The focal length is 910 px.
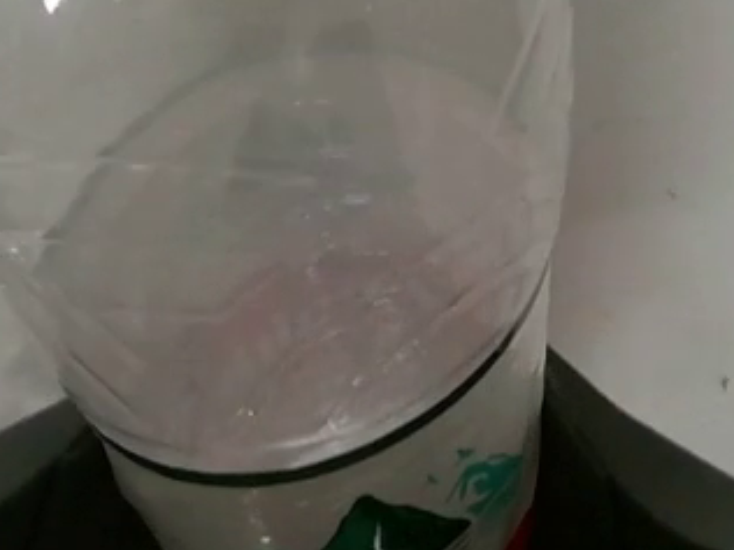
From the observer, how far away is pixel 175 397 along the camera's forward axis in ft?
0.324

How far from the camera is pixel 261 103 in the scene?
0.134 m

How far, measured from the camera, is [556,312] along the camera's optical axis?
0.618 feet

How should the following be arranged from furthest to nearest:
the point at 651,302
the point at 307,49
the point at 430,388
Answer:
the point at 651,302 → the point at 307,49 → the point at 430,388

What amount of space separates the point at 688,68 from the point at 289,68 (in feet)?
0.215

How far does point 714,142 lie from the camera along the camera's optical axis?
0.158 m

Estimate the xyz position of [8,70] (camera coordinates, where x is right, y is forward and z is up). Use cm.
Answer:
(-5.2, 13.2, 3.0)

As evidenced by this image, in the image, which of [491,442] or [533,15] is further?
[533,15]

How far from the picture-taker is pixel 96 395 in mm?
105

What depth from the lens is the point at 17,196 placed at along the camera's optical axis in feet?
0.481

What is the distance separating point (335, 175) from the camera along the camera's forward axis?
139mm

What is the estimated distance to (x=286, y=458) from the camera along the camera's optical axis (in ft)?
0.299

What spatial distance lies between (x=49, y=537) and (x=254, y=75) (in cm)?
7.1

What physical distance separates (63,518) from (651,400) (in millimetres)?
158

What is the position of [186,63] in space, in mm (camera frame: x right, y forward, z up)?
(-26, 131, 31)

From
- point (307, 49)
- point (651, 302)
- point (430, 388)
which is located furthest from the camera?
point (651, 302)

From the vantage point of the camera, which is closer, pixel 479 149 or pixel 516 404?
pixel 516 404

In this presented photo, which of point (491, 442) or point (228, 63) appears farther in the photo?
point (228, 63)

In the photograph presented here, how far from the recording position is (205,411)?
0.096 m

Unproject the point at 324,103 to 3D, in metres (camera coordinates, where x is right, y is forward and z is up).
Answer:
(-0.006, 0.135, 0.026)

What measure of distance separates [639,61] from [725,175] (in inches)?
1.35

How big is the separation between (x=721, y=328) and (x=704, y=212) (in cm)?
3.9

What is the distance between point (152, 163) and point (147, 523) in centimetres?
5.4
